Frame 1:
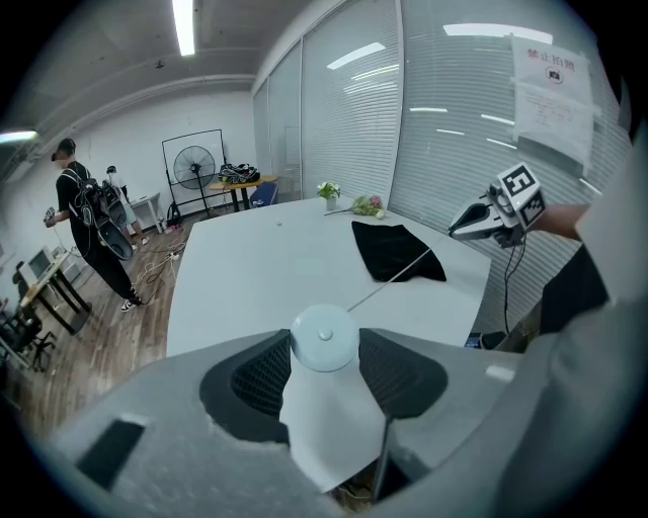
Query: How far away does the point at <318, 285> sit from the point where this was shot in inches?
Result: 14.1
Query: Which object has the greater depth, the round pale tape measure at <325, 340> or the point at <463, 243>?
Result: point at <463, 243>
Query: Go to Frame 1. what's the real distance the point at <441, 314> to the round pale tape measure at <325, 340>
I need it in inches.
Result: 12.7
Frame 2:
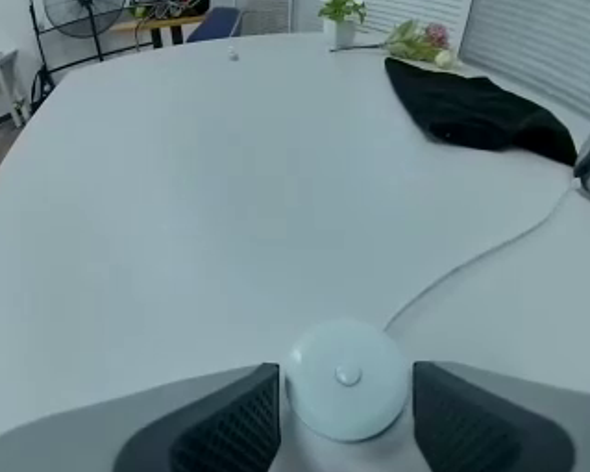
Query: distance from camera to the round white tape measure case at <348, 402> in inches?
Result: 3.7
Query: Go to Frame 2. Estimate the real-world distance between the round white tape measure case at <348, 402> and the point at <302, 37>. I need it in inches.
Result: 35.5
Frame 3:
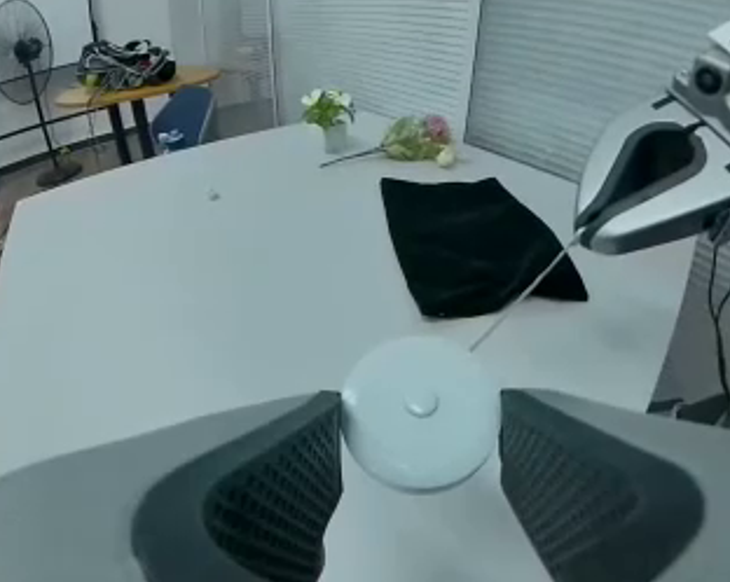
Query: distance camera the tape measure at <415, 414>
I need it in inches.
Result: 4.7
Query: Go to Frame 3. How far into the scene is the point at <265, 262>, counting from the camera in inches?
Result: 19.2
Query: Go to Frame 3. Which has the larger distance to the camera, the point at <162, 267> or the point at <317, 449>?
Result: point at <162, 267>
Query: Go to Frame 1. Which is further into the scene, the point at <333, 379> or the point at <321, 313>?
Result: point at <333, 379>
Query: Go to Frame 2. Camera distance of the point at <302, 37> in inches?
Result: 28.6
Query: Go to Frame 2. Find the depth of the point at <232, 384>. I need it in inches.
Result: 3.2
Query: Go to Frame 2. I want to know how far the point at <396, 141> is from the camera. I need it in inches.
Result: 10.8
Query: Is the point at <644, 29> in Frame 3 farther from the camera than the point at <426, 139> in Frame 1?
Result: no
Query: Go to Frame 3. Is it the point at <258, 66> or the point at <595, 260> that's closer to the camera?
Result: point at <595, 260>
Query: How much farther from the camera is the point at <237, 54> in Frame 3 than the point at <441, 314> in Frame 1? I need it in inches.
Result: 56.4
